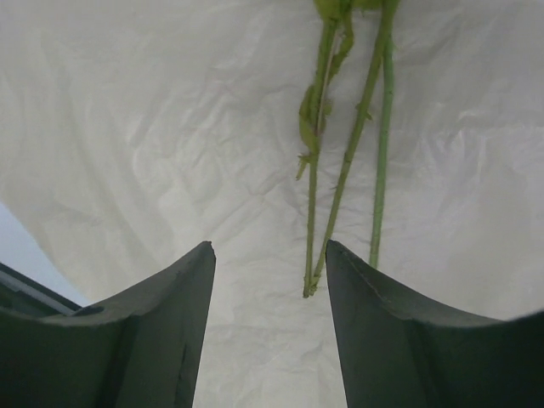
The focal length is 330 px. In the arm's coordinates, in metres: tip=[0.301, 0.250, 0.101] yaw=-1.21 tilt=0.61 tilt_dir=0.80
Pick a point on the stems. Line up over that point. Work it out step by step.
Stems: at (312, 195)
Spot straight below the gripper: (307, 194)
Gap right in the picture ≈ 0.003 m
Gap up in the picture ≈ 0.000 m
Picture right, in the arm's axes = (cos(yaw), sin(yaw)) = (cos(-1.21), sin(-1.21)) = (0.353, -0.936)
Picture up, in the arm's axes = (-sin(yaw), cos(yaw)) = (0.936, 0.353)
Move = gap right · picture right + gap up · picture up = 0.003 · (0.353, -0.936) + 0.000 · (0.936, 0.353) = (0.001, -0.003) m
New position = tip + move = (0.301, 0.250) + (0.001, -0.003) = (0.302, 0.247) m
Distance to move = √(0.001² + (-0.003)²) = 0.003 m
Already lined up (within 0.02 m)? 0.003 < 0.02, so yes
